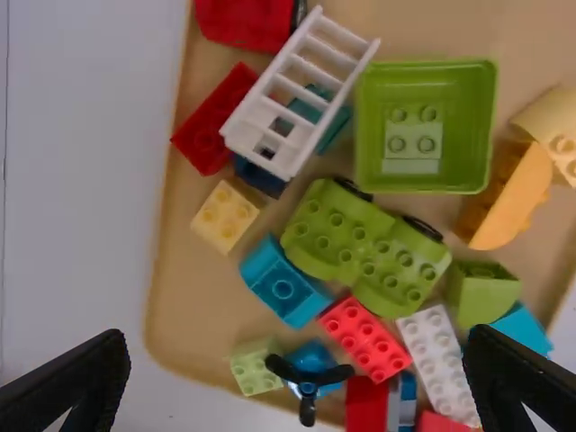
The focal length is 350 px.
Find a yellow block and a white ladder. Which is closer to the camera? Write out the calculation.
Yellow block: at (227, 217), depth: about 21.9 cm
White ladder: at (299, 94), depth: about 17.6 cm
Depths: 17.6 < 21.9
Closer: white ladder
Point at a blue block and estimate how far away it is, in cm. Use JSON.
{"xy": [522, 332], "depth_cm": 20.6}
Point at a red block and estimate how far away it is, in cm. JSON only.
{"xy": [209, 121], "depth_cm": 20.9}
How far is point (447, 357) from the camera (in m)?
0.230
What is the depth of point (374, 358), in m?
0.237
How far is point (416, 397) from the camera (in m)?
0.238
